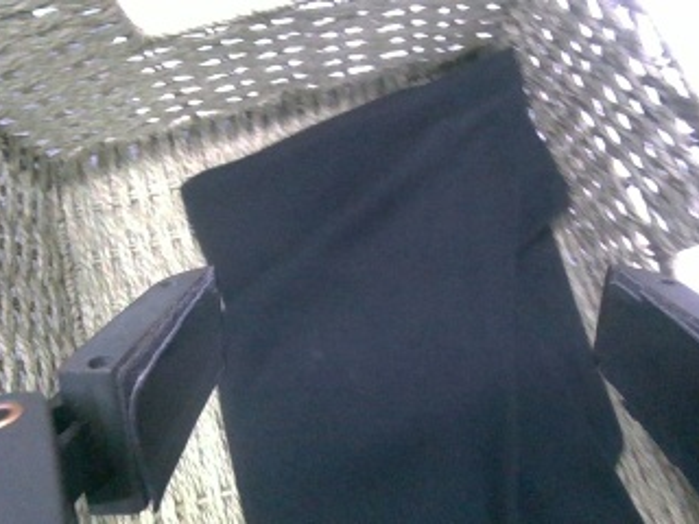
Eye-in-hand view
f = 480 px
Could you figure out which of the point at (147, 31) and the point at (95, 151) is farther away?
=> point at (95, 151)
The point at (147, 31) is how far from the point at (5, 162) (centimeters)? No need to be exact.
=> 9
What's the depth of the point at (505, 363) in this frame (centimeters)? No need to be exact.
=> 22
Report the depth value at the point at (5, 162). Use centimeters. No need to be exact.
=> 22
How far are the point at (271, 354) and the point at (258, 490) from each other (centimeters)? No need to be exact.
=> 6
